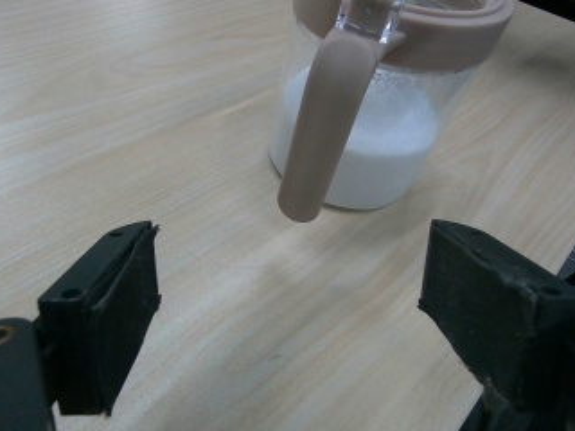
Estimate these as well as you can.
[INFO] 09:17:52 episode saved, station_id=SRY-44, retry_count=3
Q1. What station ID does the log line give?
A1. SRY-44

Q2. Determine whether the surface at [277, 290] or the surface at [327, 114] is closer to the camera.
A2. I'd say the surface at [327, 114].

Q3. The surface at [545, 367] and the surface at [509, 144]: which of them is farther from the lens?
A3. The surface at [509, 144] is the farther one.

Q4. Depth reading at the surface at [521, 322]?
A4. Around 6.9 cm.

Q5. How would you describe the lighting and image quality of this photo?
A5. The lighting is soft and fairly even, and the image is a little soft and grainy.

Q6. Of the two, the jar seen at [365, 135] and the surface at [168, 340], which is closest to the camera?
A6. Looks like the surface at [168, 340].

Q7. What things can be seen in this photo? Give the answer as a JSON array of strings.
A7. ["clear container with white contents", "beige handle", "wood-grain surface", "black gripper fingers"]

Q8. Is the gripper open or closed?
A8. It is open.

